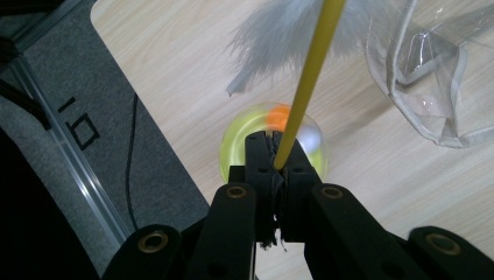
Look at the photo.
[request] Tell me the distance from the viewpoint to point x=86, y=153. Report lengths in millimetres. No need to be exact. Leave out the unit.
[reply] 1064
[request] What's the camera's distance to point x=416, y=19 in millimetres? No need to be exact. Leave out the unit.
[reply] 299
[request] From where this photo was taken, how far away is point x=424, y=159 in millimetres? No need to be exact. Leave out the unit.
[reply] 308
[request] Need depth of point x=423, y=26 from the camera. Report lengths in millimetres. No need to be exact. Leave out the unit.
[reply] 297
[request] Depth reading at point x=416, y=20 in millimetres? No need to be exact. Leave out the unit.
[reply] 299
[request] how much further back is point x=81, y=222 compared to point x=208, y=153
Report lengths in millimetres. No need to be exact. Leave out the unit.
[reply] 738
